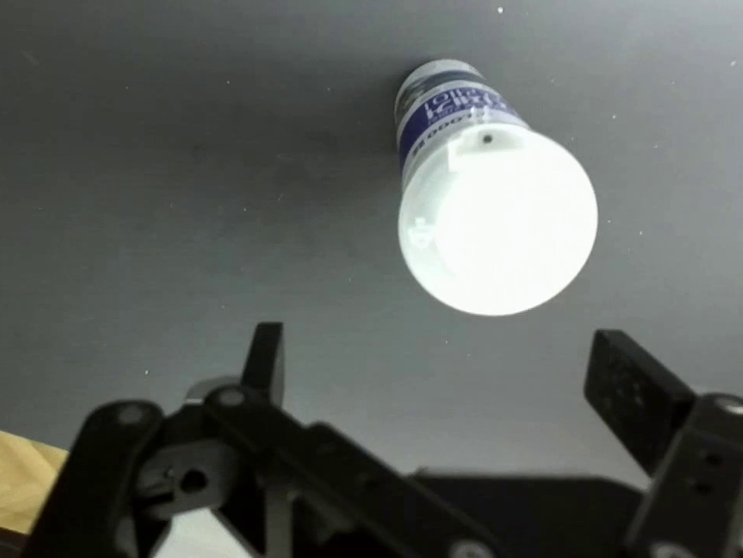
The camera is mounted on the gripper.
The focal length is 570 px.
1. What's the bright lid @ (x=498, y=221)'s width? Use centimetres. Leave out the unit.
6.0
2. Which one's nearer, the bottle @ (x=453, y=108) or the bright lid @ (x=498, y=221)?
bright lid
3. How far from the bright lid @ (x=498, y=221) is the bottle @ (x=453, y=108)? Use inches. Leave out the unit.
3.3
